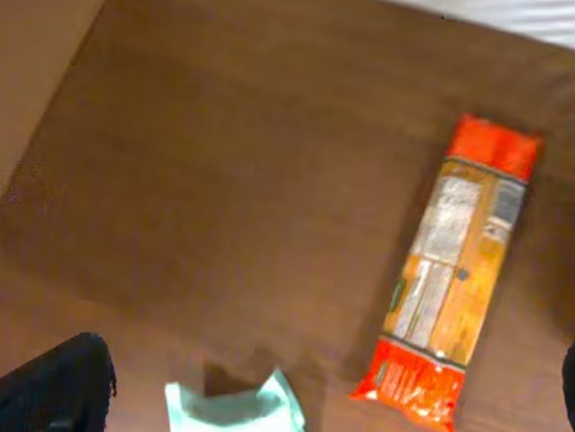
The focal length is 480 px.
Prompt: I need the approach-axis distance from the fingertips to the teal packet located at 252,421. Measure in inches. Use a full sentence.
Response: Along the tool axis, the teal packet located at 252,421 sits beyond the tool tip by 8.1 in.

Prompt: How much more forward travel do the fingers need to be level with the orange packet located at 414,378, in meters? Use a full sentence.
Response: The forward distance from the fingertips along the gripper's pointing direction to the orange packet located at 414,378 is 0.226 m.

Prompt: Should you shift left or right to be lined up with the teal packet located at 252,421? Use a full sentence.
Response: To bring the tool in line with the teal packet located at 252,421, nudge it left.

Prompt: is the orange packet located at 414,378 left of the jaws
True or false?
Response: False

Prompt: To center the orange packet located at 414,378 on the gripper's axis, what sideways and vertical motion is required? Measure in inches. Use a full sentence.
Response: In the end effector's frame, pointing the fingers straight at the orange packet located at 414,378 calls for a shift of 2.3 in to the right and 10.0 in down.

